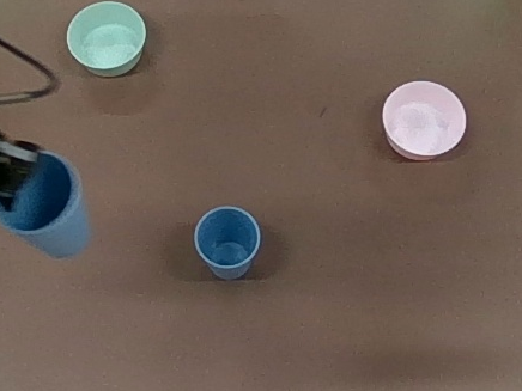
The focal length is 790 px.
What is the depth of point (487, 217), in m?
1.13
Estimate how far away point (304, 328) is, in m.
1.08
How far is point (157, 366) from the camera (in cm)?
106.7
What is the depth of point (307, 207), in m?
1.15
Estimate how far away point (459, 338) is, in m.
1.07
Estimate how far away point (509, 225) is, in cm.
112.6
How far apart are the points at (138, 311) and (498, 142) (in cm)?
58.4
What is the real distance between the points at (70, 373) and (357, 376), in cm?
38.7
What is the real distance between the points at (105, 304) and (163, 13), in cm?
47.6
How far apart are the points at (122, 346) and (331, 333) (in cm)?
28.5
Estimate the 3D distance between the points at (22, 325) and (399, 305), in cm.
52.1
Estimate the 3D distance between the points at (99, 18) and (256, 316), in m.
0.53
